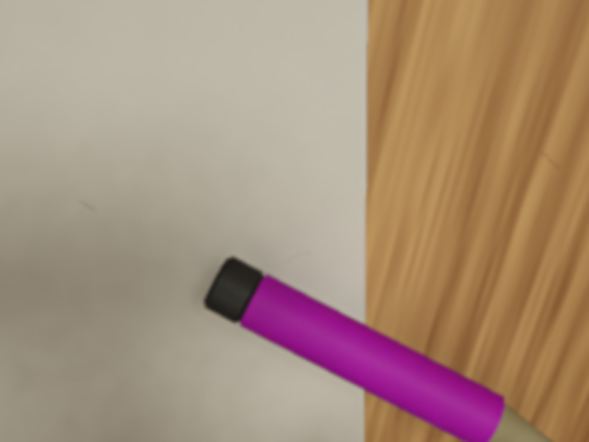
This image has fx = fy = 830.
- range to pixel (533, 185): 16.9 cm
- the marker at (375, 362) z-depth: 17.7 cm
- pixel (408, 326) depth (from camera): 18.7 cm
